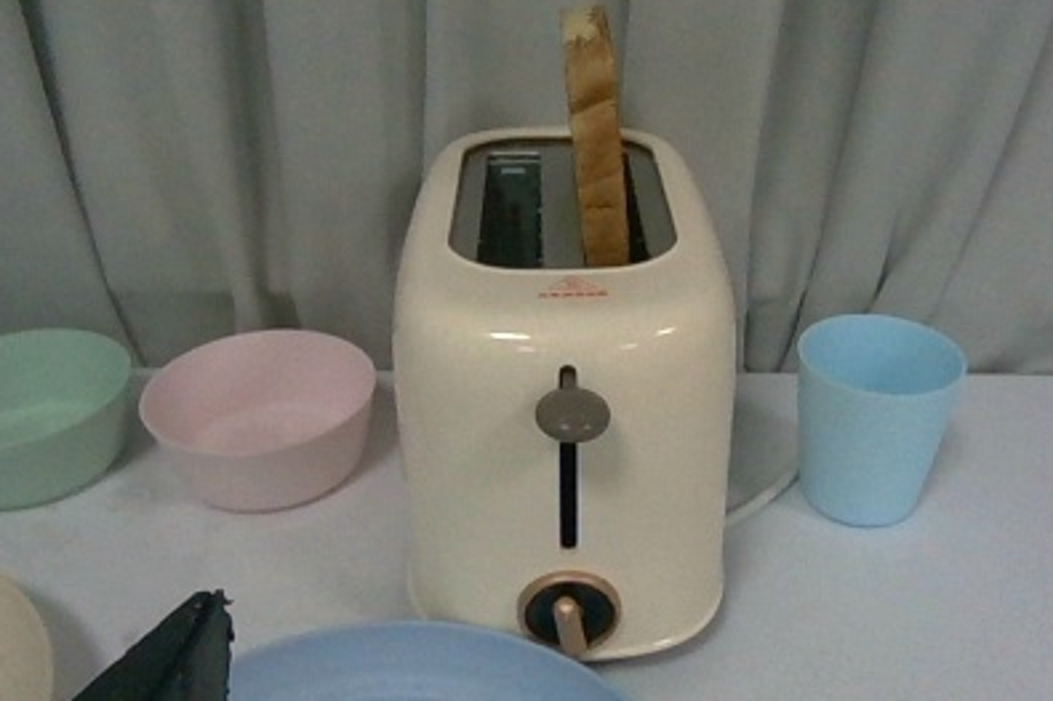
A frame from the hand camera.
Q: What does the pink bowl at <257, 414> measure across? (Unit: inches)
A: It measures about 4.5 in.
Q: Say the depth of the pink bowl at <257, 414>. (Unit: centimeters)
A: Maybe 58.9 cm.
